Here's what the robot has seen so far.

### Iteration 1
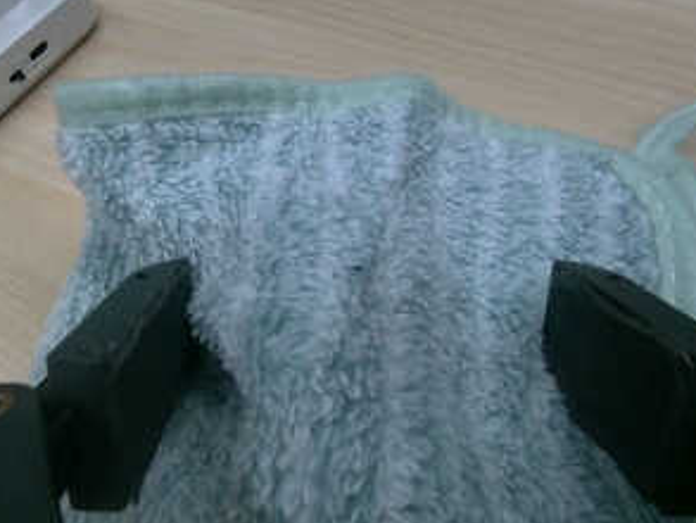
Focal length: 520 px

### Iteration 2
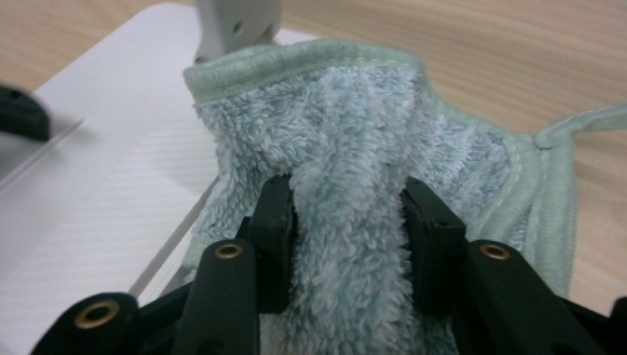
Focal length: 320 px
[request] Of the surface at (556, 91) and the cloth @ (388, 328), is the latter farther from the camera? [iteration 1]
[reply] no
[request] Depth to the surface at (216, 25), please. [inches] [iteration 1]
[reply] about 7.7 inches

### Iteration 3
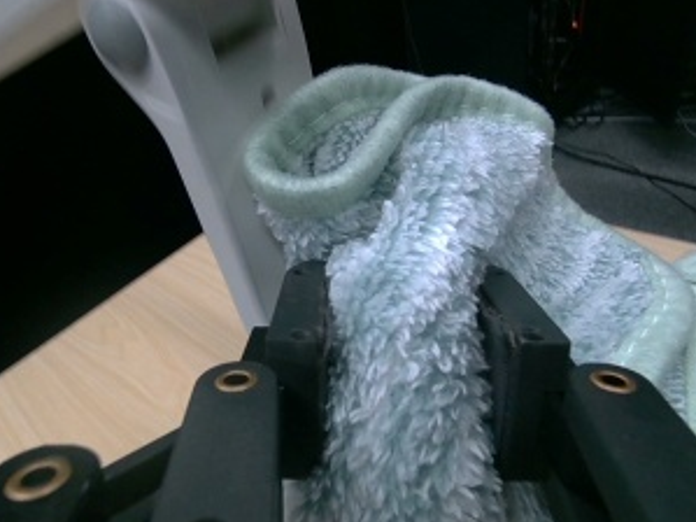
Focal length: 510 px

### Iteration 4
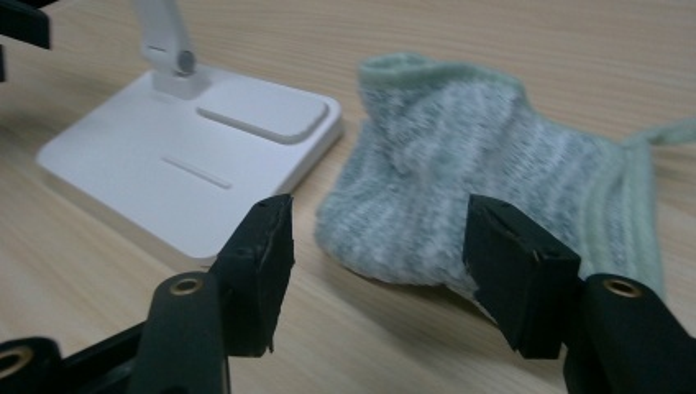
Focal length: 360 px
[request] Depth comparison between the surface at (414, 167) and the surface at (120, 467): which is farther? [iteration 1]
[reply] the surface at (414, 167)
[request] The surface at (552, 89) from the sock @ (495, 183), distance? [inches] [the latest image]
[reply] about 5.4 inches
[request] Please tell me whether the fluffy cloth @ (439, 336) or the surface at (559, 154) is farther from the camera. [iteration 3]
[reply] the surface at (559, 154)
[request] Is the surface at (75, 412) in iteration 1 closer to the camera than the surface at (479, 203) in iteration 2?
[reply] yes
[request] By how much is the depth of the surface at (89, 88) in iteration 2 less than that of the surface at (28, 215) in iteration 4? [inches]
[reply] 2.2 inches
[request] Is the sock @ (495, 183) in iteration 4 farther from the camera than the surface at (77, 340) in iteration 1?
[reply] yes
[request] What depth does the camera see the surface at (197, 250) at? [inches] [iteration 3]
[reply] about 23.0 inches
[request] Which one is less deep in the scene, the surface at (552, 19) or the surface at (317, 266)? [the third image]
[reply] the surface at (317, 266)
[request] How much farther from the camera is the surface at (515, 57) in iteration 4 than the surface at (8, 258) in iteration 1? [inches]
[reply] 4.7 inches
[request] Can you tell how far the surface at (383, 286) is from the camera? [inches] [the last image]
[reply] about 6.1 inches
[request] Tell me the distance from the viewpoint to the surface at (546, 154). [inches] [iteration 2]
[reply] about 4.9 inches
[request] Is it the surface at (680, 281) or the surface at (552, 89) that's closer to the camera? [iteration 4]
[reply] the surface at (680, 281)
